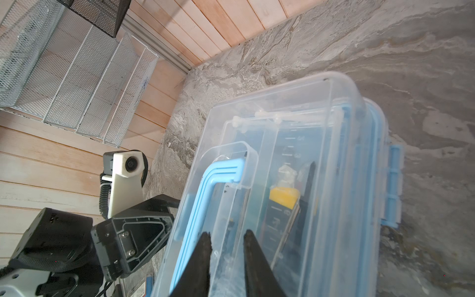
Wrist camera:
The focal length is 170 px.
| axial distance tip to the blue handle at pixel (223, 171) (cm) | 5 |
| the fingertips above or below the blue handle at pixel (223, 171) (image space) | below |
